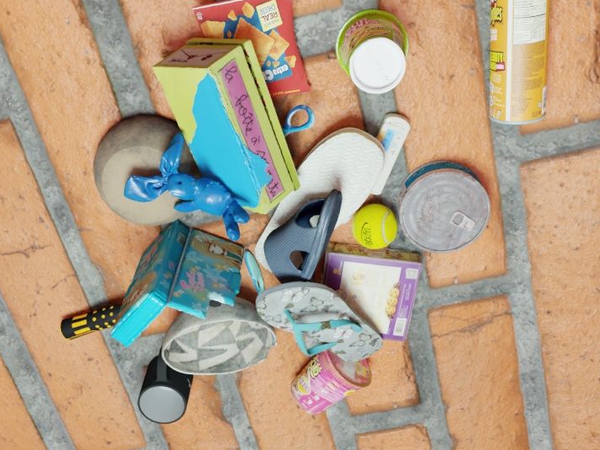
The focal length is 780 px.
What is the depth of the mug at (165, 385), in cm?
126.3
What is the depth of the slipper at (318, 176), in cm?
113.5
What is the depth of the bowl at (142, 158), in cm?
110.9
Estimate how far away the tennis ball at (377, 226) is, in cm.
114.2
